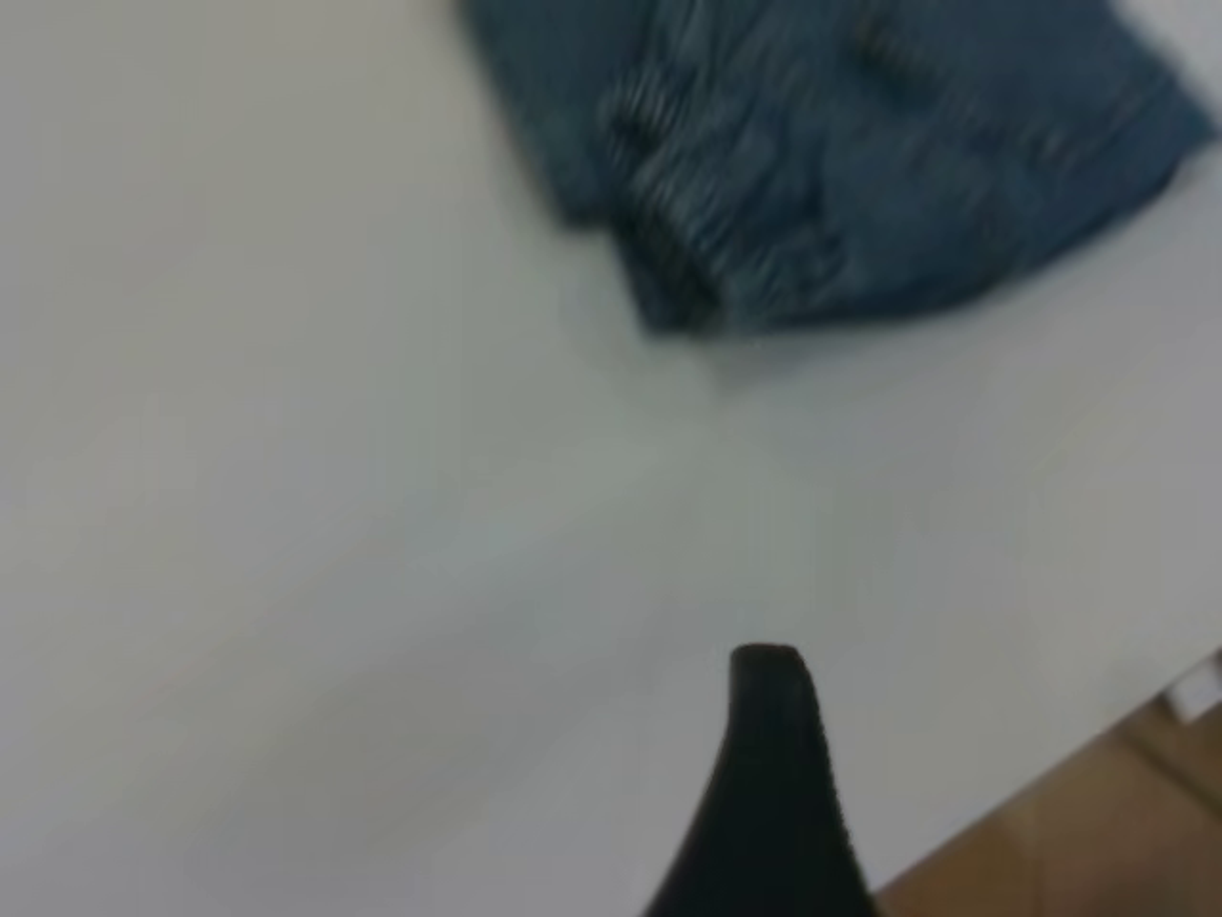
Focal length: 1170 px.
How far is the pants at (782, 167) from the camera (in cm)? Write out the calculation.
True size: about 27.3 cm
Endpoints: (539, 167), (1179, 167)
Apparent size = 1179 - 539 = 640 px
Distance from the camera = focal length * true size / apparent size = 1170 * 27.3 / 640 = 49.9 cm
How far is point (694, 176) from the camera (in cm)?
48.7
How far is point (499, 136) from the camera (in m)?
0.550
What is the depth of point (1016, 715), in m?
0.427
